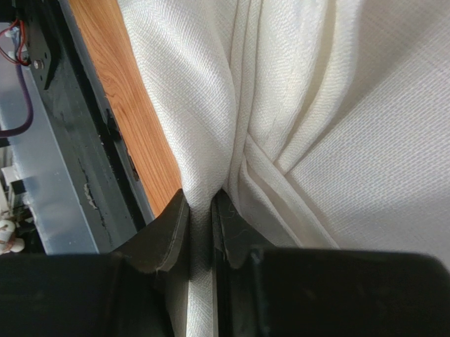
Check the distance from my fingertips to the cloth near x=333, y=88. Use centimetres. 7.8 centimetres.
